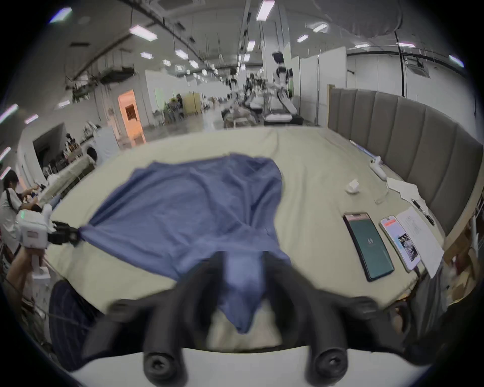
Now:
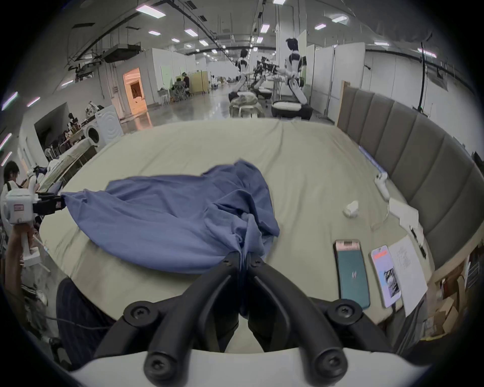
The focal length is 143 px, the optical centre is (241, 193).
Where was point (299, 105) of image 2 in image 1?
[289, 116]
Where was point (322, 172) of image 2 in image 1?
[319, 162]
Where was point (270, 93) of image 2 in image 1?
[260, 109]
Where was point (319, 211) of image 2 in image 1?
[323, 191]
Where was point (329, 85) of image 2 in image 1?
[317, 94]
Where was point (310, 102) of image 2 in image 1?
[300, 112]
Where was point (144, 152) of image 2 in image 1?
[146, 162]
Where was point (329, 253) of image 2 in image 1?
[341, 224]
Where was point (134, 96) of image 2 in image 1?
[130, 118]
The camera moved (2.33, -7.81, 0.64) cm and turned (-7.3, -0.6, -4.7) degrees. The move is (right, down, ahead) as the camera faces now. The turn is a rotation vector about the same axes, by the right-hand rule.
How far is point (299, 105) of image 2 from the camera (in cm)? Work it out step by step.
Match in image 1: (289, 116)
Lens distortion: too large to triangulate
Depth ≈ 198.6 cm
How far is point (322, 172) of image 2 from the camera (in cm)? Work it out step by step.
Match in image 1: (319, 162)
Lens distortion: too large to triangulate
Depth ≈ 45.4 cm
